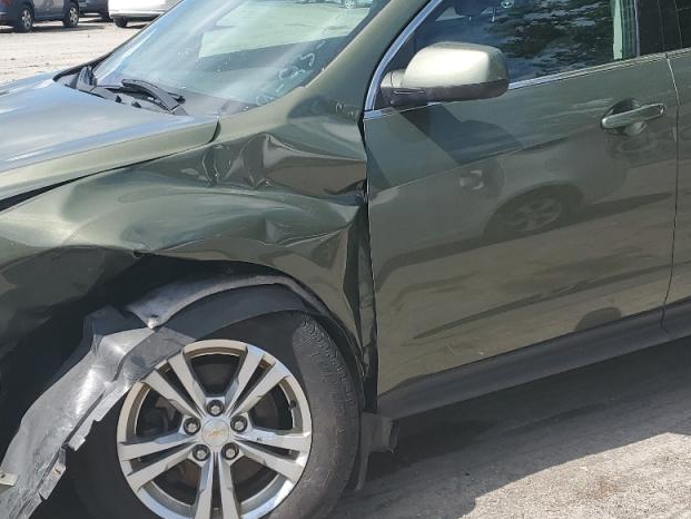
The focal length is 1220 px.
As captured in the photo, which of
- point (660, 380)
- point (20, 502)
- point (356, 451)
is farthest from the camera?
point (660, 380)

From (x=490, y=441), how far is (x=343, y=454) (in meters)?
0.95

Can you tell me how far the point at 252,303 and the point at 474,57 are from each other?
95 centimetres

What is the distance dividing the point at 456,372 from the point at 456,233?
46 cm

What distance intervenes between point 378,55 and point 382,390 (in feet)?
3.32

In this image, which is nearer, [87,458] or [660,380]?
[87,458]

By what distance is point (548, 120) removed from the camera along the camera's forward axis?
152 inches

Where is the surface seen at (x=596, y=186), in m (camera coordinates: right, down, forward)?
(0.81, -0.24, 3.95)

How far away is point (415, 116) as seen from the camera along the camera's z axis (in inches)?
144

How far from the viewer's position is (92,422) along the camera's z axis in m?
3.16

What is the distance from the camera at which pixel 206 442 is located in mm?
3379

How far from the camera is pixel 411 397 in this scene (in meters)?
3.75

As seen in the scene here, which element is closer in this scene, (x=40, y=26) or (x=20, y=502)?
(x=20, y=502)

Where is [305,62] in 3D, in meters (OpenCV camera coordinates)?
(-0.12, -0.61, 3.76)

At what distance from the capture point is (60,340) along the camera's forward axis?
11.1ft

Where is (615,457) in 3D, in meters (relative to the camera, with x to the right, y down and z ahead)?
(0.92, 0.67, 4.15)

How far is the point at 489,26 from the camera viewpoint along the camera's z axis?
389 centimetres

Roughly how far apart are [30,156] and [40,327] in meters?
0.49

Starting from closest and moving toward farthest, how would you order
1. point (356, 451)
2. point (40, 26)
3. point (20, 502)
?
1. point (20, 502)
2. point (356, 451)
3. point (40, 26)

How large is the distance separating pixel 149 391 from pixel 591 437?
68.8 inches

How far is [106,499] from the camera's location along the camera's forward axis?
10.9 ft

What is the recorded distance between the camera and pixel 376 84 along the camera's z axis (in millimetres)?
3657
